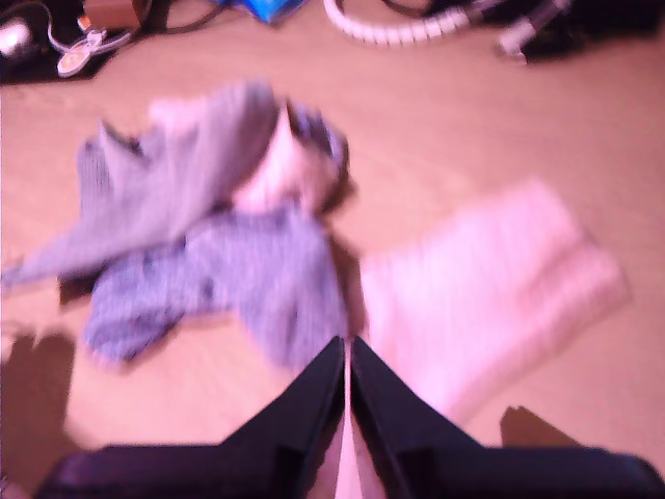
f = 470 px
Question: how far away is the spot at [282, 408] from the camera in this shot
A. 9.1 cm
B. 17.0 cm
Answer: A. 9.1 cm

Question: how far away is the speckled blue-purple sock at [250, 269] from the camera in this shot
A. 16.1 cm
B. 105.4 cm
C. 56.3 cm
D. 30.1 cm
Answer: D. 30.1 cm

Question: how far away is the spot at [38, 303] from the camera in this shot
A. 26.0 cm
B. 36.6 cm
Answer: B. 36.6 cm

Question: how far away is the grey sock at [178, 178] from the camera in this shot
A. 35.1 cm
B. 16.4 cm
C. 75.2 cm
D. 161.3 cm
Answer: A. 35.1 cm

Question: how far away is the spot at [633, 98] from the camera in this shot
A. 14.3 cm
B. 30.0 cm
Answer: B. 30.0 cm

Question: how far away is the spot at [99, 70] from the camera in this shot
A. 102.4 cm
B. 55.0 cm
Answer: B. 55.0 cm

